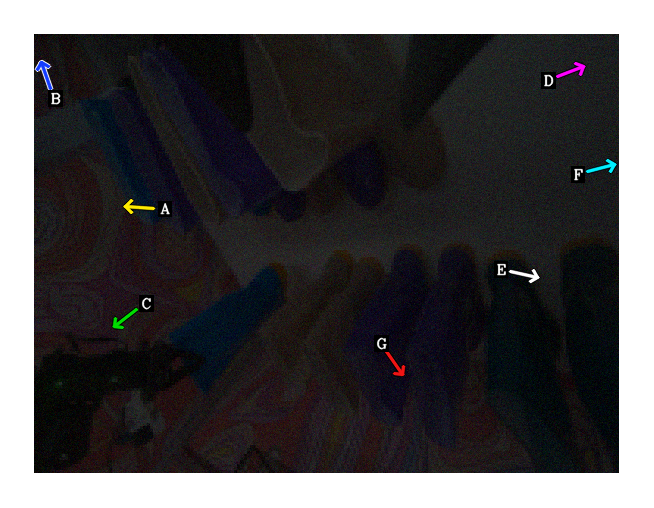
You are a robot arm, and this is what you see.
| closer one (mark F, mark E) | mark F |
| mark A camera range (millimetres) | 681 |
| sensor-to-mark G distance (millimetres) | 374 |
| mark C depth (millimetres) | 642 |
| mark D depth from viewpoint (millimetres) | 283 |
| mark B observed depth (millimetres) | 589 |
